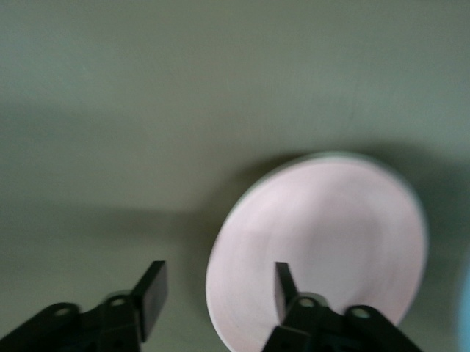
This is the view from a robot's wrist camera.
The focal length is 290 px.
Operator: Say the move that gets the fingers lined up with the pink plate at (323,242). Round it. Write numbers in words.
Robot: Eight centimetres to the right, zero centimetres up.
Operator: How far must the jaws travel forward to reach the level of the pink plate at (323,242)? Round it. Write numbers in words.
Robot: Seven centimetres.
